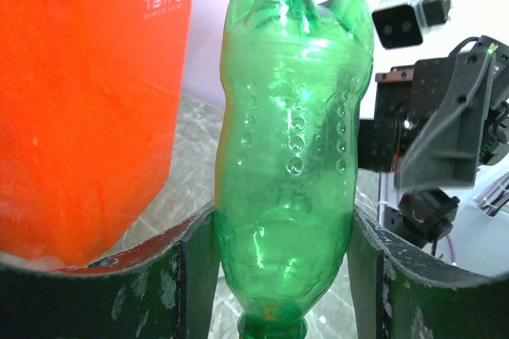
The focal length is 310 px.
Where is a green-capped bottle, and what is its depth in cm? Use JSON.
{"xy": [296, 54], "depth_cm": 10.1}
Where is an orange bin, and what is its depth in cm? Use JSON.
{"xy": [92, 52], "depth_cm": 23.9}
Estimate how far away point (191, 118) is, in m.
0.72
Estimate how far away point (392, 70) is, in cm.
28.9
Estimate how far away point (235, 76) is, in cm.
10.7
